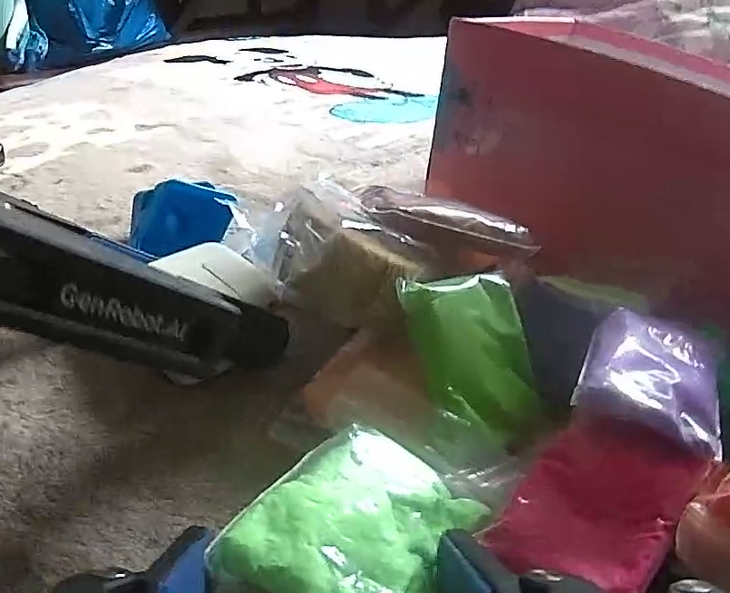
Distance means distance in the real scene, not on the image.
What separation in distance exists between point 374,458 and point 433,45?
0.89m

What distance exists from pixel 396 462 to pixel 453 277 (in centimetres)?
7.5

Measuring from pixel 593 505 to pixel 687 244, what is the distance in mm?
144

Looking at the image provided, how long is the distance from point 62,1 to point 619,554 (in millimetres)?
1263

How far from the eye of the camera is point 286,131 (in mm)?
453

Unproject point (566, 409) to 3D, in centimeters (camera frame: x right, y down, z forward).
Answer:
(6.3, 3.4, 20.1)

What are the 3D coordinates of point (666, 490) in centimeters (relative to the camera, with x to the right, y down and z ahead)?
(7.8, 4.7, 15.6)

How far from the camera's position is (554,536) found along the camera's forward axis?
14.7cm

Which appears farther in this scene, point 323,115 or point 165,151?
point 323,115

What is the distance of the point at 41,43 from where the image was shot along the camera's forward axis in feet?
3.54

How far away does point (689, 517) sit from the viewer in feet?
0.49

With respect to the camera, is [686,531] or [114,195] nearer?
[686,531]

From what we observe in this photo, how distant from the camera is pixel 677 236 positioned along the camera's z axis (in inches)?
10.03

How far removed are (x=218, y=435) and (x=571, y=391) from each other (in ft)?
0.36

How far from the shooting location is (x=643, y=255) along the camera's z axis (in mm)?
266

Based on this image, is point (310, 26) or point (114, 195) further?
point (310, 26)

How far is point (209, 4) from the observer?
6.139 feet

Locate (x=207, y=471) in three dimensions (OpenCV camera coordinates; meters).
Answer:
(-0.043, 0.048, 0.178)

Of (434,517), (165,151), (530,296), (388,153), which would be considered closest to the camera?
(434,517)

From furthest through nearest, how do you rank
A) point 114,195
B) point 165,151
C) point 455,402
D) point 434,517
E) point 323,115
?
point 323,115
point 165,151
point 114,195
point 455,402
point 434,517

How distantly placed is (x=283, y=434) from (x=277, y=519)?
71 mm

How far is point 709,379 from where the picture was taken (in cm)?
18.0

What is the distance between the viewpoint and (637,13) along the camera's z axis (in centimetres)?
110.1
